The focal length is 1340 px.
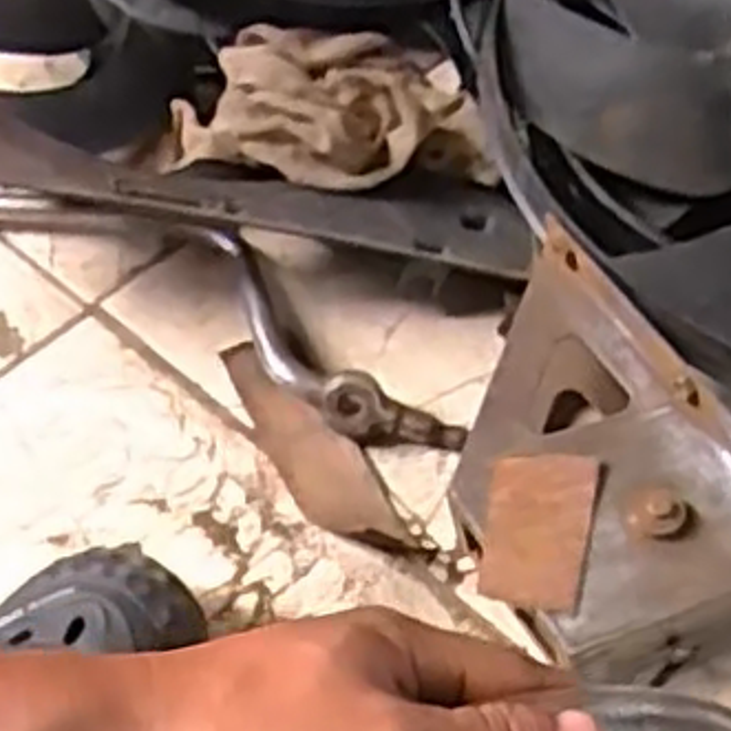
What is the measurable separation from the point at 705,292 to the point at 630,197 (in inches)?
3.83

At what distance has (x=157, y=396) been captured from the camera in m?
0.78

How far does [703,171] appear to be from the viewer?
2.495 ft

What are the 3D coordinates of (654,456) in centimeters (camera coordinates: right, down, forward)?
(14.4, 4.5, 65.8)

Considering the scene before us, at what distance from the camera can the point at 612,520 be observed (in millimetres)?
648

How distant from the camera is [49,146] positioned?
30.56 inches

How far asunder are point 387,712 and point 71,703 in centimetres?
6.8

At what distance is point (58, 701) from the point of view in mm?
281

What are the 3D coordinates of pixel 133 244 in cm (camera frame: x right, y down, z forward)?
(-13.8, -7.0, 84.3)

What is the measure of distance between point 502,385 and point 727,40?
0.26 metres

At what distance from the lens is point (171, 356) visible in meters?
0.79

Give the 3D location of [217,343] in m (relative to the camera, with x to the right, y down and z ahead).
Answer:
(-0.084, -0.011, 0.787)

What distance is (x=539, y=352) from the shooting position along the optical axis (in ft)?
2.33

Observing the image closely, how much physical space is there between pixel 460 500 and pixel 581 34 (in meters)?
0.30

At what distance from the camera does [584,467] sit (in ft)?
2.17

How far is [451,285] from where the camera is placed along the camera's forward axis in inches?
30.45

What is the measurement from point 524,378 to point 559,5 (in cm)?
24.1
